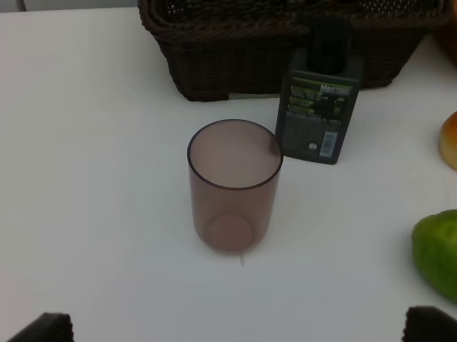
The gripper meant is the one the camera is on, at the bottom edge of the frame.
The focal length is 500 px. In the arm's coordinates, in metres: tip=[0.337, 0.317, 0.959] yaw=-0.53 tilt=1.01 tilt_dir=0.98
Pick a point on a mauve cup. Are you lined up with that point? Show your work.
Mauve cup: at (235, 156)
Spot straight below the gripper: below the image
Gap right in the image ≈ 0.024 m
Gap up in the image ≈ 0.205 m
Image right, in the arm's axes = (cos(yaw), sin(yaw)) = (cos(-0.53), sin(-0.53)) = (0.863, -0.506)
Image up, in the arm's axes = (-sin(yaw), cos(yaw)) = (0.506, 0.863)
Move = gap right × image right + gap up × image up = 0.024 × (0.863, -0.506) + 0.205 × (0.506, 0.863) = (0.124, 0.165) m
Goal = tip + move = (0.337, 0.317) + (0.124, 0.165) = (0.461, 0.482) m
Length of the move = √(0.124² + 0.165²) = 0.206 m
Lined up (within 0.02 m)? 0.206 ≥ 0.02, so no
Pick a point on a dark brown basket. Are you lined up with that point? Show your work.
Dark brown basket: at (224, 47)
Spot straight below the gripper: below the image
Gap right in the image ≈ 0.017 m
Gap up in the image ≈ 0.335 m
Image right, in the arm's axes = (cos(yaw), sin(yaw)) = (cos(-0.53), sin(-0.53)) = (0.863, -0.506)
Image up, in the arm's axes = (-sin(yaw), cos(yaw)) = (0.506, 0.863)
Move = gap right × image right + gap up × image up = 0.017 × (0.863, -0.506) + 0.335 × (0.506, 0.863) = (0.184, 0.281) m
Goal = tip + move = (0.337, 0.317) + (0.184, 0.281) = (0.521, 0.598) m
Length of the move = √(0.184² + 0.281²) = 0.336 m
Lined up (within 0.02 m)? 0.336 ≥ 0.02, so no
